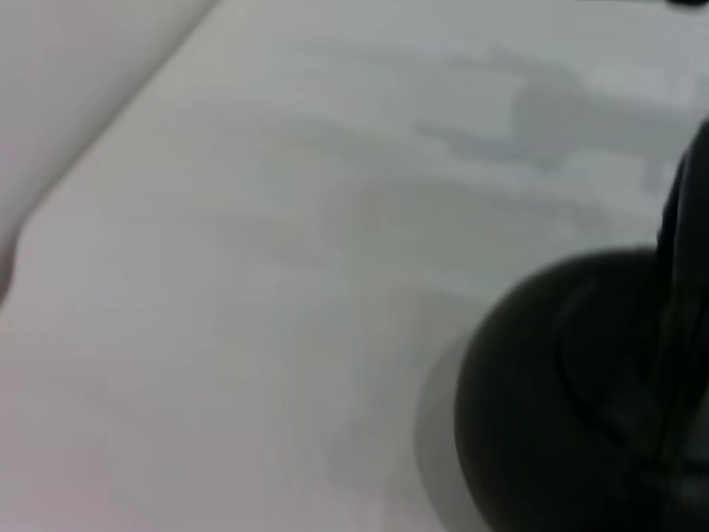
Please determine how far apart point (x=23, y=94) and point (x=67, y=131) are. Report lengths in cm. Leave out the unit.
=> 4.1
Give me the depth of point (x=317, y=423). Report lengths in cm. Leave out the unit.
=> 31.5
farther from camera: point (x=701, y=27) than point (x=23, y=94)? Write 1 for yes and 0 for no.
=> 1
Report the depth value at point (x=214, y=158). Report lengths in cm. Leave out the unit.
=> 42.7
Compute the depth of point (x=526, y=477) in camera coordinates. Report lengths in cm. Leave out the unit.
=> 23.0
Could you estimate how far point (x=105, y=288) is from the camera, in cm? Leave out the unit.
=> 37.2
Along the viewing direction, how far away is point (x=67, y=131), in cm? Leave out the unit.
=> 40.9
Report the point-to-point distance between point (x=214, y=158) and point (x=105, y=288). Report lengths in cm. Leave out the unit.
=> 10.1
